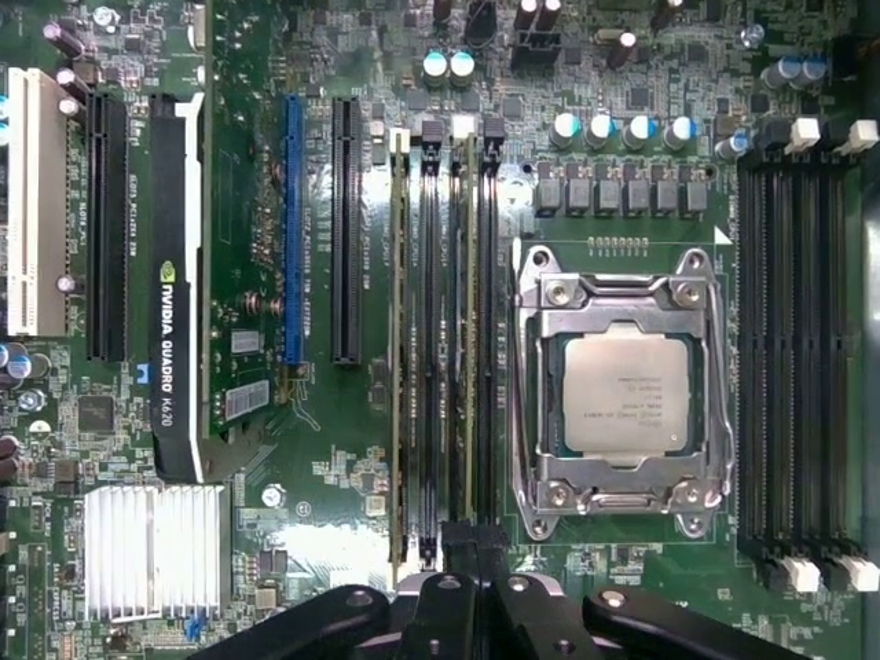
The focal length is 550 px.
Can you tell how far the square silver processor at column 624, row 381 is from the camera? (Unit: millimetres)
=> 186 mm
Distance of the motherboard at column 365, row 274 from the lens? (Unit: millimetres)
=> 190 mm
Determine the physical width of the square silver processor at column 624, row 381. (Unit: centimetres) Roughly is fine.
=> 4 cm
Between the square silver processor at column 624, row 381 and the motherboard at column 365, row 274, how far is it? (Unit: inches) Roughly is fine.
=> 4 in
